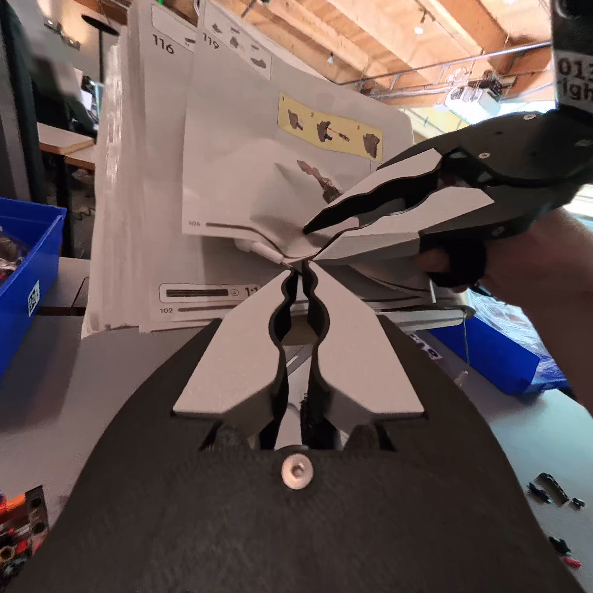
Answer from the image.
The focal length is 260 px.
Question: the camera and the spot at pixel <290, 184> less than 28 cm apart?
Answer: yes

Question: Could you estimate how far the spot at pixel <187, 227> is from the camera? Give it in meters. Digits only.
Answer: 0.14

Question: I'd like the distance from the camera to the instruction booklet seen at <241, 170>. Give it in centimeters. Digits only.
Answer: 17

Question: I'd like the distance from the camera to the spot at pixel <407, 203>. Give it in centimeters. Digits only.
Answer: 18

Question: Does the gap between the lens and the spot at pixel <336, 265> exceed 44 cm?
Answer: no

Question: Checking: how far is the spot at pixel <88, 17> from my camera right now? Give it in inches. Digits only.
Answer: 134

